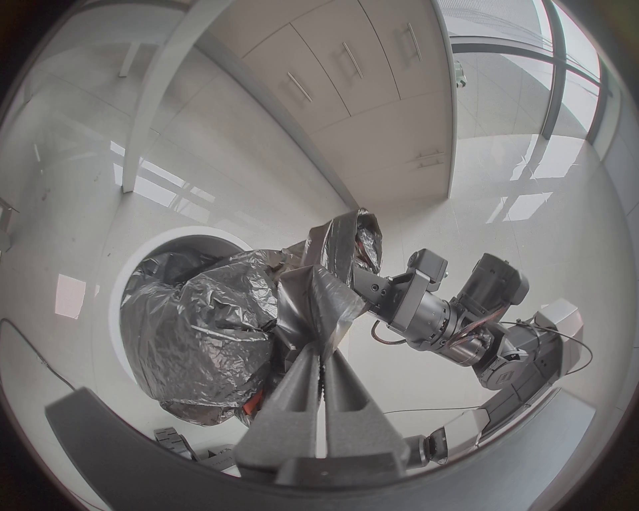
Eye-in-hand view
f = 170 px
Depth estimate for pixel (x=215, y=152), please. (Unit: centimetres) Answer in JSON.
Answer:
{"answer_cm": 44}
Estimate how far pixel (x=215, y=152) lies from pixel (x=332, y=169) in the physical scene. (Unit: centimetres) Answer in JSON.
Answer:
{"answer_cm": 71}
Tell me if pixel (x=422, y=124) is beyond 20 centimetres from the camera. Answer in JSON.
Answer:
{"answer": true}
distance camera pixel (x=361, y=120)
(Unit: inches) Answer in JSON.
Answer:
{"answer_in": 25}
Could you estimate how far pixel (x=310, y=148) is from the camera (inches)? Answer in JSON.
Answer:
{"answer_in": 33}
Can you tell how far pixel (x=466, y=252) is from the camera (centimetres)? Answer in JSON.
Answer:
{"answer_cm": 88}
